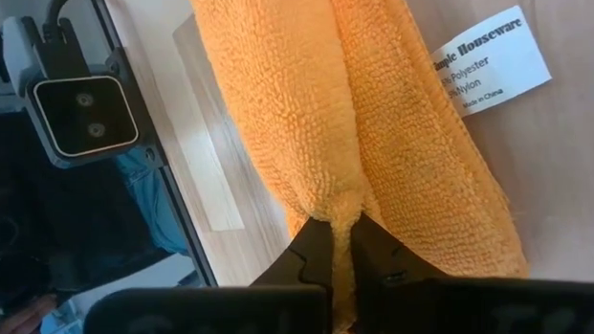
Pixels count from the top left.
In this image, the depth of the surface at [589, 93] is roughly 7.2 cm.
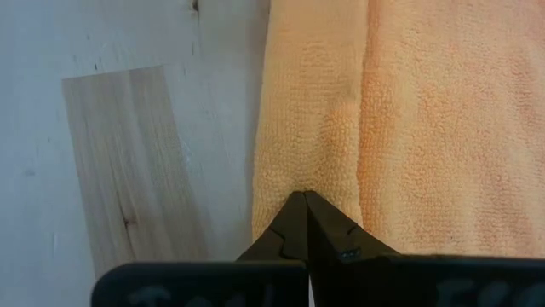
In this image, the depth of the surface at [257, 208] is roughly 10.9 cm.
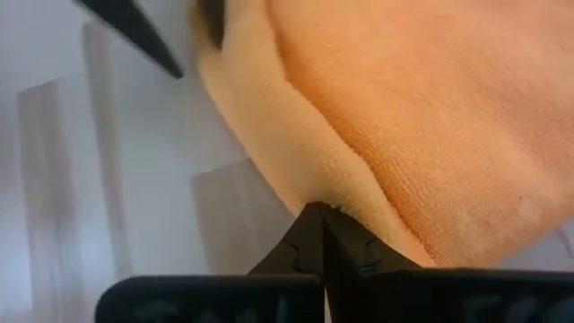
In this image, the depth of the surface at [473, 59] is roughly 12.0 cm.
